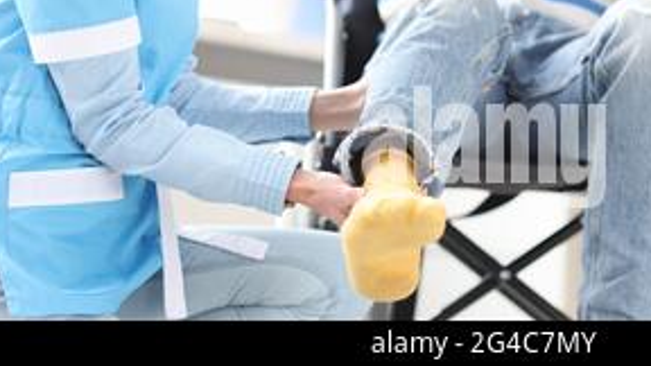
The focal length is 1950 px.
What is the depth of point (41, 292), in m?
3.093
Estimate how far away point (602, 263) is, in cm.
381.0
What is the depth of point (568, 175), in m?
4.280
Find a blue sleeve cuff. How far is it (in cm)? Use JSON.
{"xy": [265, 179], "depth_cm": 302.0}
